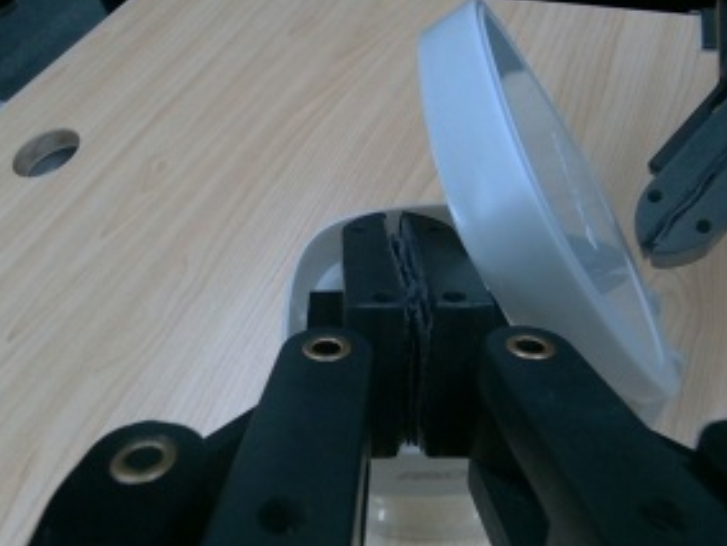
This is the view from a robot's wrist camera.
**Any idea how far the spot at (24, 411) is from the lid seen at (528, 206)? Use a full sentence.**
The direct distance between the spot at (24, 411) and the lid seen at (528, 206) works out to 27.7 cm.

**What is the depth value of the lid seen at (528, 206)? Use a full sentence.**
The lid seen at (528, 206) lies at roughly 8.9 cm from the camera.

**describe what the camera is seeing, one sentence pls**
A black gripper with closed jaws is over a whitish container, with a pale rimmed lid tilted up beside it and another gripper tip at the right.

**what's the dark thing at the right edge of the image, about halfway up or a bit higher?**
It's the tip of another dark robot gripper.

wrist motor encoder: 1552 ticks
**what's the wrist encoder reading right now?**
The wrist motor encoder reads 1552 ticks.

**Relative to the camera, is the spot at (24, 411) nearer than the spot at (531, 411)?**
no

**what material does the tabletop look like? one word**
Wood

